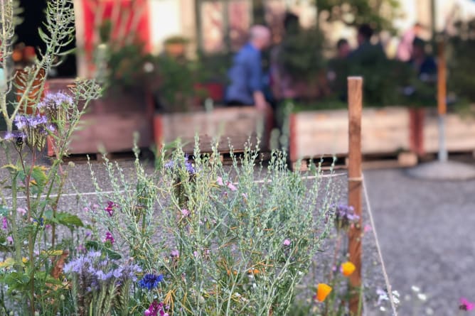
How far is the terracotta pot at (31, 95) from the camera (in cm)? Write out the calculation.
Edges: (30, 68), (27, 114)
Real size ≈ 13.7 cm
Size in pixels = √((30 − 27)² + (114 − 68)²) = 46 px
Focal length ≈ 770 px
Distance = focal length × real size ÷ size in pixels = 770 × 13.7 ÷ 46 = 229.3 cm
